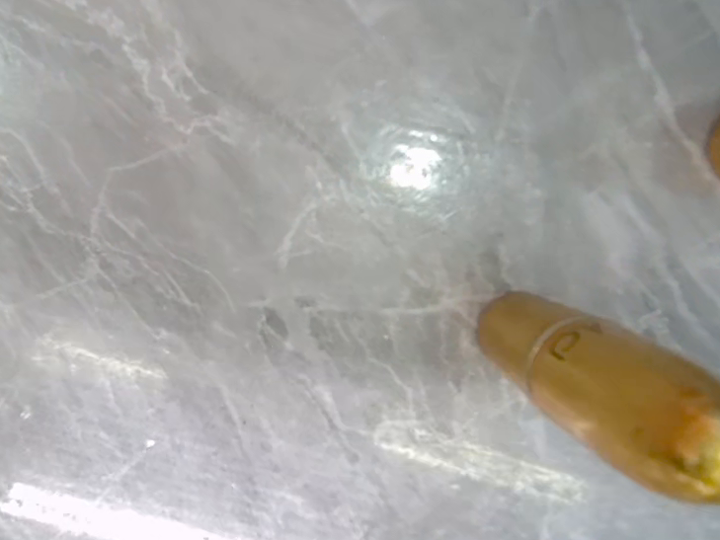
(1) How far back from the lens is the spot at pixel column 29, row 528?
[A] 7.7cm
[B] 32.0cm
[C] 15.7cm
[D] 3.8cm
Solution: [C] 15.7cm
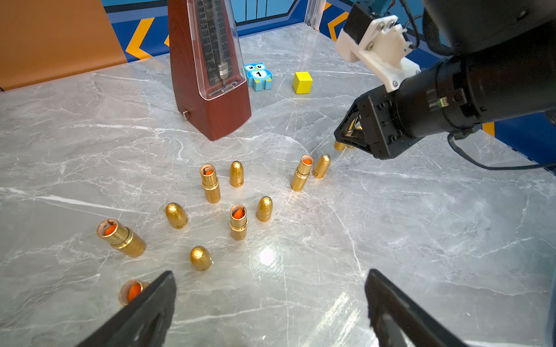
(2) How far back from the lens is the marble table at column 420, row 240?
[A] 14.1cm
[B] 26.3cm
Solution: [B] 26.3cm
